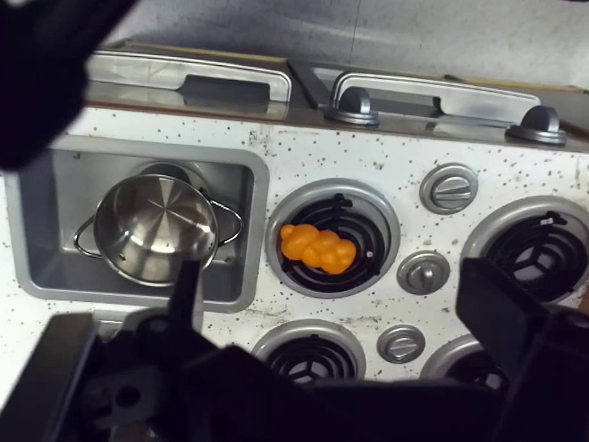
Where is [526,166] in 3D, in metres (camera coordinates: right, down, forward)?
(0.219, -0.052, 0.473)

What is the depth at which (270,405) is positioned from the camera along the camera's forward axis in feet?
0.264

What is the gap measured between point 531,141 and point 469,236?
109 millimetres

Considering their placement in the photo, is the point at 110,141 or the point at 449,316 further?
the point at 449,316

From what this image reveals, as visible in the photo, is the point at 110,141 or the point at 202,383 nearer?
the point at 202,383

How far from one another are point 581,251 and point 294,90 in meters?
0.379

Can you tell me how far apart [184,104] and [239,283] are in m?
0.196

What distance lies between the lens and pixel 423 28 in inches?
37.68

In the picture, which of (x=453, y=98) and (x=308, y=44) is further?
(x=308, y=44)

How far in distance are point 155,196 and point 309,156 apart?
0.569ft

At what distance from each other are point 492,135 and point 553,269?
0.492 feet

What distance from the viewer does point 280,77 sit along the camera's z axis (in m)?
0.555

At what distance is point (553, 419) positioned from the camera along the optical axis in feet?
0.261

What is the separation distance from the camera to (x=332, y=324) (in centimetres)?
54.8

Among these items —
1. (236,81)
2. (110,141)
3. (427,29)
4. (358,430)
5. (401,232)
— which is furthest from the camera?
(427,29)

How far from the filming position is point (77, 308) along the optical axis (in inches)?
19.87

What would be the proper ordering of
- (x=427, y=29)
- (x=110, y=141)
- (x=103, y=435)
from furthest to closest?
1. (x=427, y=29)
2. (x=110, y=141)
3. (x=103, y=435)

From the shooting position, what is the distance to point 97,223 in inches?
18.72

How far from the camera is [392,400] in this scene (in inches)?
3.66

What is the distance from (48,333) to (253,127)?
0.354 meters

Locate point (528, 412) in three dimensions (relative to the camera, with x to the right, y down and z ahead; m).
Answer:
(0.038, 0.031, 0.080)

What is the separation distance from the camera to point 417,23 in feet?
3.128

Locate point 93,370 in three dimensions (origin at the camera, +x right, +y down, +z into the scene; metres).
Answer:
(-0.043, 0.032, 0.099)
